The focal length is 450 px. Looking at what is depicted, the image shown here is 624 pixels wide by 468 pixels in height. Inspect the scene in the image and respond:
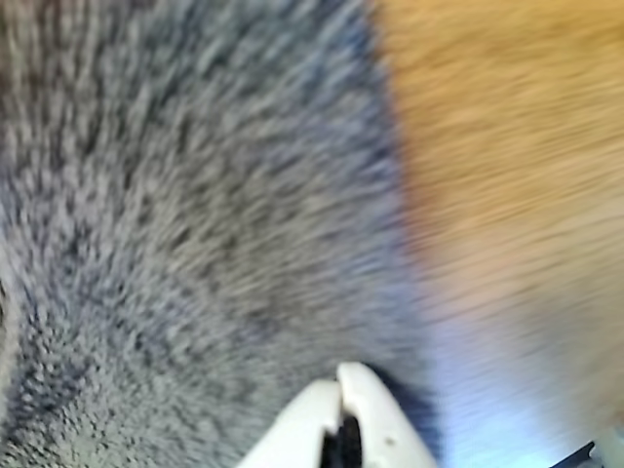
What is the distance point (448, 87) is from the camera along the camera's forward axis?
7.3 cm

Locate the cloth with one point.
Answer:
(176,214)
